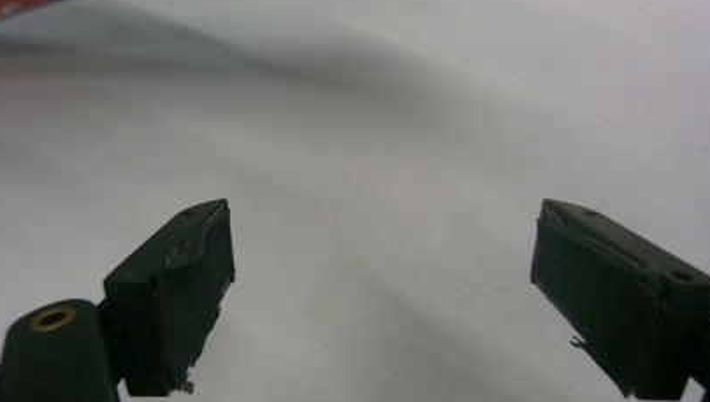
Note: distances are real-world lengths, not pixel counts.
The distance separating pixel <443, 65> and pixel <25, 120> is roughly 0.20 m.
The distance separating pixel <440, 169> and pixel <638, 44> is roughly 0.18 m.
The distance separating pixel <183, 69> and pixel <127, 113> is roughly 0.04 m.
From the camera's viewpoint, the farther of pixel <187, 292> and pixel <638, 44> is pixel <638, 44>.
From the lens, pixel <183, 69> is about 0.19 m away.
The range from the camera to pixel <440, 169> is 0.17 m.
